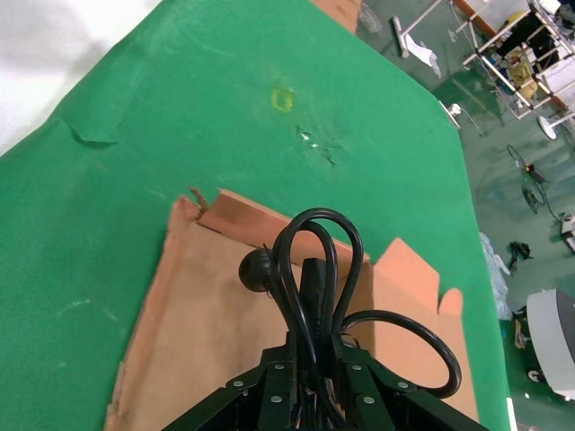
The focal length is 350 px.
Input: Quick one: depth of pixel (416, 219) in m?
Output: 0.545 meters
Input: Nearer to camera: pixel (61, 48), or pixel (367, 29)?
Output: Pixel (61, 48)
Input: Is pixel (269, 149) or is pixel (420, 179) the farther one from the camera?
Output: Pixel (420, 179)
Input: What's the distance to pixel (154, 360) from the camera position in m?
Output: 0.264 meters
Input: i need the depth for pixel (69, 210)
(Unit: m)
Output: 0.272 meters
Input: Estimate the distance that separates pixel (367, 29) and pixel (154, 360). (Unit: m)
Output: 2.989 meters
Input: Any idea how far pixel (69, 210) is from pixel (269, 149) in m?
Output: 0.232 meters
